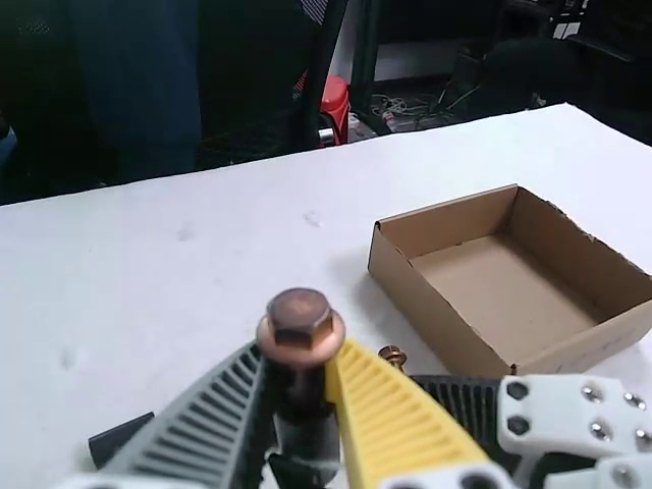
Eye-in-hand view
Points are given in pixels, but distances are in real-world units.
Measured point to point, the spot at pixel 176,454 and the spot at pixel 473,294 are 40 cm apart.
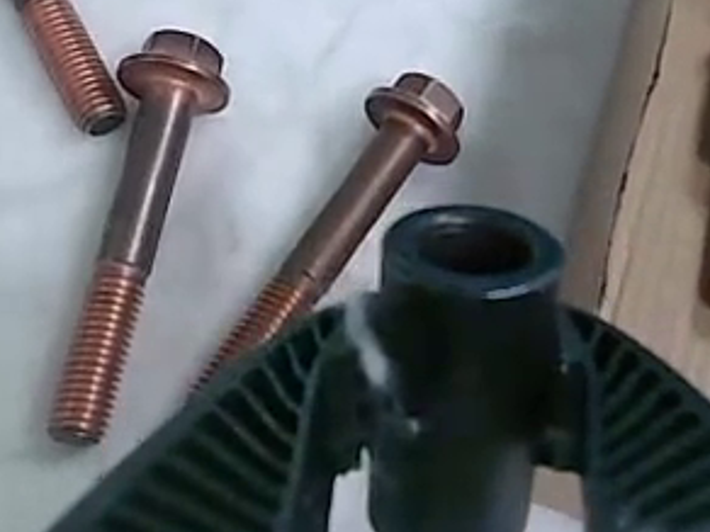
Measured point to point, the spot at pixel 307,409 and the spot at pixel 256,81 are 14 cm apart.
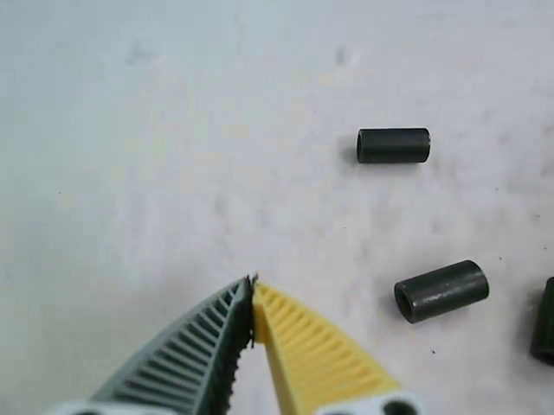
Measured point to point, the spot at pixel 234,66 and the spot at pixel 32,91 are 15 cm apart.
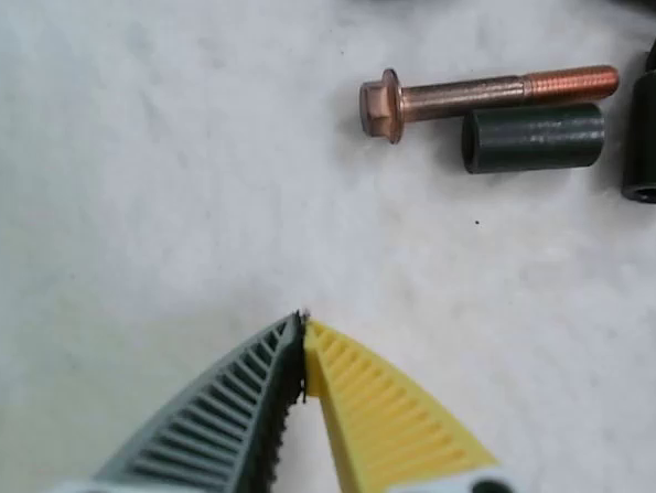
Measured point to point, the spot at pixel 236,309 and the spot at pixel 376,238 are 5 cm apart.
